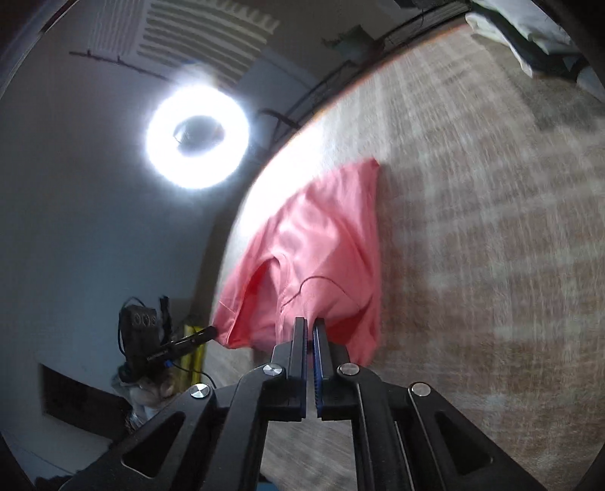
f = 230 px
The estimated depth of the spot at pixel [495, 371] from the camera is 10.5 centimeters.
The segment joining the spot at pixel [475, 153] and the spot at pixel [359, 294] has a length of 17.1 centimeters.
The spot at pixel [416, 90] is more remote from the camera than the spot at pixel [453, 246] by 7.5 centimeters.
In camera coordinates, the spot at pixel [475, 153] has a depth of 15.8 centimeters.
